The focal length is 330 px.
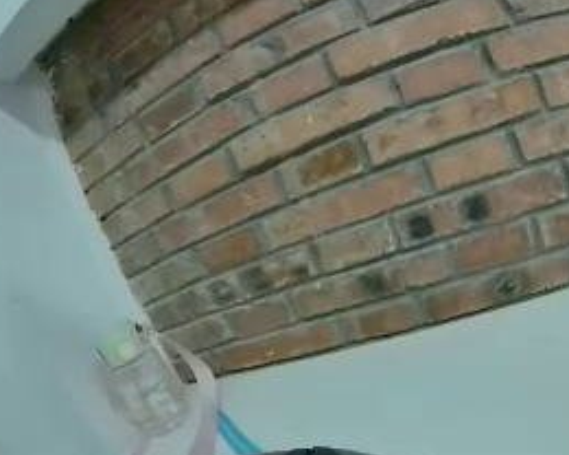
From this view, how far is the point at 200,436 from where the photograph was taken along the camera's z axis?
0.391 m

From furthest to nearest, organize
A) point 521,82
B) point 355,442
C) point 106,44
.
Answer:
point 106,44
point 521,82
point 355,442

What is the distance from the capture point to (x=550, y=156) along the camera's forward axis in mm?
354

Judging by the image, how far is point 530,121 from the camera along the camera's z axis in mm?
357

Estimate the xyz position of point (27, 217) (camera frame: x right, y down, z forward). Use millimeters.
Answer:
(-420, -31, 482)

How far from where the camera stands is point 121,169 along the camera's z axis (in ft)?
1.805

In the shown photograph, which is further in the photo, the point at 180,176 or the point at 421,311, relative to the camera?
the point at 180,176

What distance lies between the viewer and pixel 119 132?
0.539 meters

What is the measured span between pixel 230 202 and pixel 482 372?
1.338 feet

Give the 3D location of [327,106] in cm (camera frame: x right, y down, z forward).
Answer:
(5.4, -16.2, 43.4)

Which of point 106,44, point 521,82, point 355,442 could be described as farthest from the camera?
point 106,44

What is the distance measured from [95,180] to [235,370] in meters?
0.429

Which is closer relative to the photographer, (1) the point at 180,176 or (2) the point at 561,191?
(2) the point at 561,191

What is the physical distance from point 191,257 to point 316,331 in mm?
237

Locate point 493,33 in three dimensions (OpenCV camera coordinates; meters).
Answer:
(0.253, -0.256, 0.353)

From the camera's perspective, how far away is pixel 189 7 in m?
0.464

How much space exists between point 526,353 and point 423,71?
1.194ft

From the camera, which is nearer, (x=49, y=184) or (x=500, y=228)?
(x=500, y=228)

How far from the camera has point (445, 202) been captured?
408 millimetres

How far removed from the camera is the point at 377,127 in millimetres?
420

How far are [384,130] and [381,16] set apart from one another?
150 millimetres

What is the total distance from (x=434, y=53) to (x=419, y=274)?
0.961 ft

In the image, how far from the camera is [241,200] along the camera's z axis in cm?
49.3
